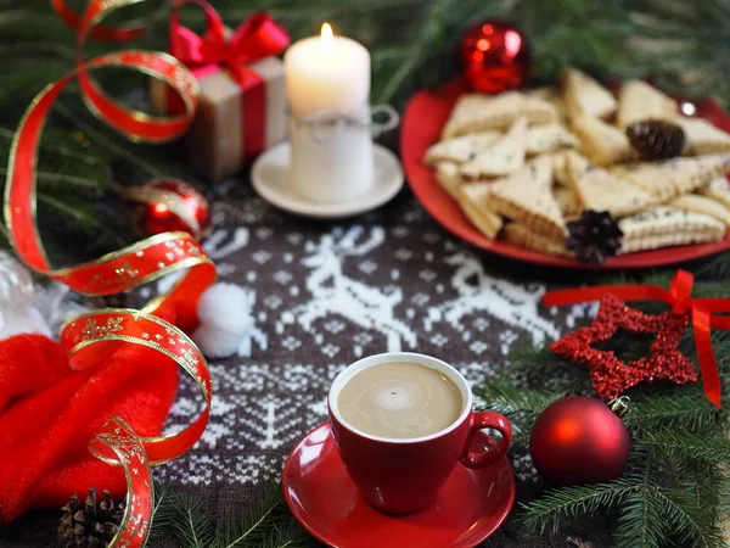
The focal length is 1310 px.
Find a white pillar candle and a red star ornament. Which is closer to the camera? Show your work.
White pillar candle: pixel (333, 94), depth ≈ 102.9 cm
Red star ornament: pixel (634, 370), depth ≈ 84.2 cm
Depths: 84.2 < 102.9
Closer: red star ornament
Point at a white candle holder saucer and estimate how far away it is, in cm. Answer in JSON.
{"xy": [298, 205], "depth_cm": 106.2}
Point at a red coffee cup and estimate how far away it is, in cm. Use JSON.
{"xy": [410, 457], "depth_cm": 72.2}
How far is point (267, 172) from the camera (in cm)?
111.1
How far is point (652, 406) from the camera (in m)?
0.820
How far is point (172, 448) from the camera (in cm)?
81.0
